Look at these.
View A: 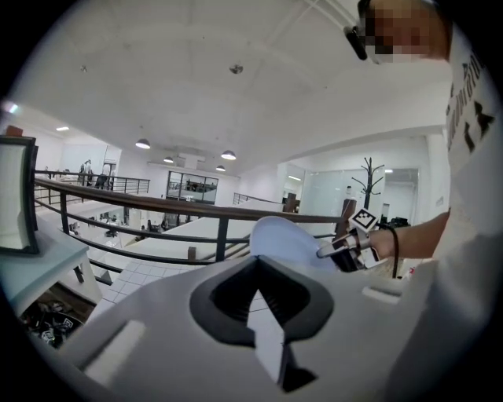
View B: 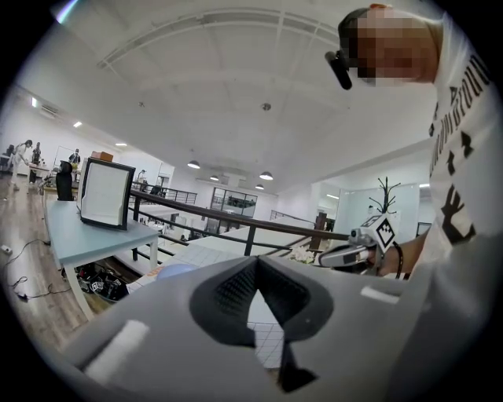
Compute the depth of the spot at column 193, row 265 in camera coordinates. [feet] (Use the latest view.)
2.0
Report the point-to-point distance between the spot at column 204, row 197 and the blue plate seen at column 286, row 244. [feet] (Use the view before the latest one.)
22.7
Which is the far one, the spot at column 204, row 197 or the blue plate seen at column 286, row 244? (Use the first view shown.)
spot at column 204, row 197
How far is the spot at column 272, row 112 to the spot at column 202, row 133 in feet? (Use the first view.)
9.2
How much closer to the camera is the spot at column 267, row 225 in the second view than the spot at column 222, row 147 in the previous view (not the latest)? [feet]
13.2
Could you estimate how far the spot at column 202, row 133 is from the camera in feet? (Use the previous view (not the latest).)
13.5
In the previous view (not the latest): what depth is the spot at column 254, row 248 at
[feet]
0.7
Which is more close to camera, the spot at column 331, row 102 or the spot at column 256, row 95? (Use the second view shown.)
spot at column 331, row 102
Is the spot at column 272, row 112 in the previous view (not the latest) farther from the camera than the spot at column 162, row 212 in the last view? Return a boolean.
false
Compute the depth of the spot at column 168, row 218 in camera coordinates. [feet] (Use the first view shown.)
20.6
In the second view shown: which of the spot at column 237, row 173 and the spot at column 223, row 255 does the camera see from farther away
spot at column 237, row 173
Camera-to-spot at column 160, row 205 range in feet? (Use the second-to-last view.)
1.9
